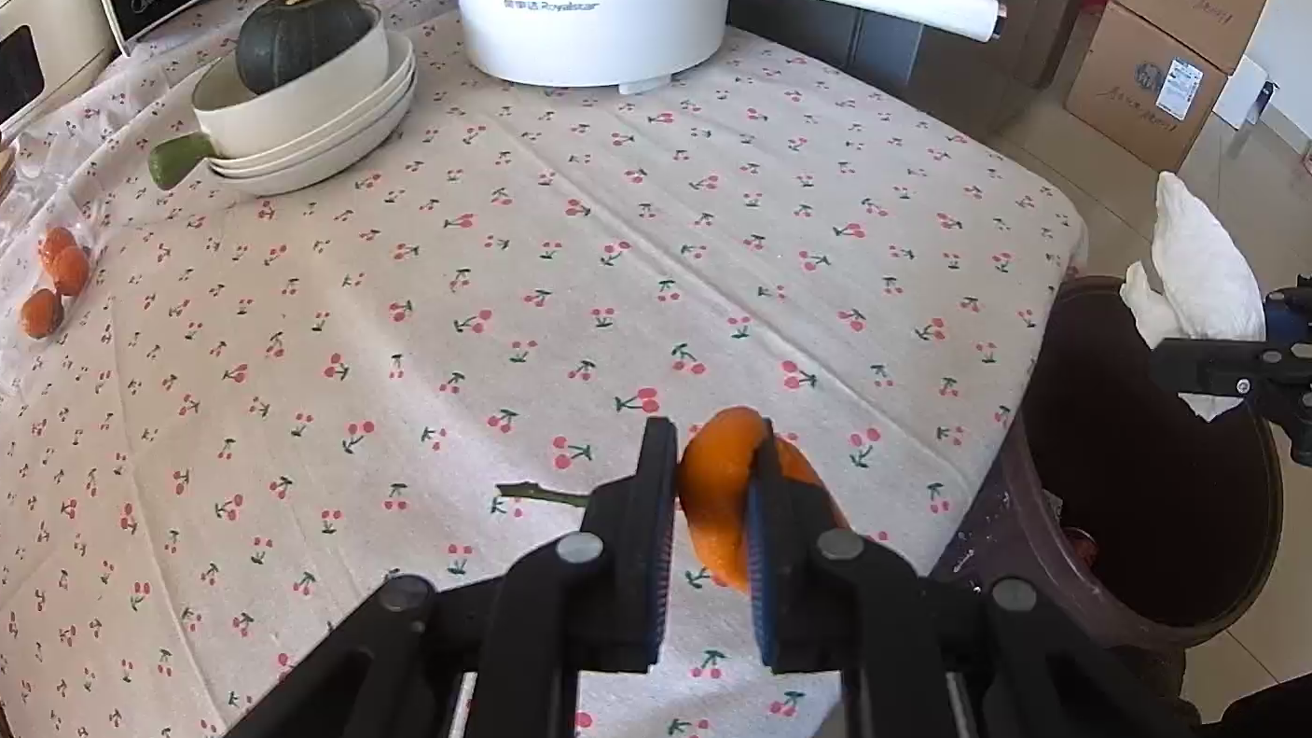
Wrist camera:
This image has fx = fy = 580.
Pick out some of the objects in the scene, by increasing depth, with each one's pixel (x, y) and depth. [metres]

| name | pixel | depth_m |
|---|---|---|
| small orange fruit | [715, 467] | 0.103 |
| white bowl | [239, 123] | 0.245 |
| white bowl | [345, 152] | 0.297 |
| white bowl | [400, 62] | 0.326 |
| brown cardboard box | [1151, 94] | 0.918 |

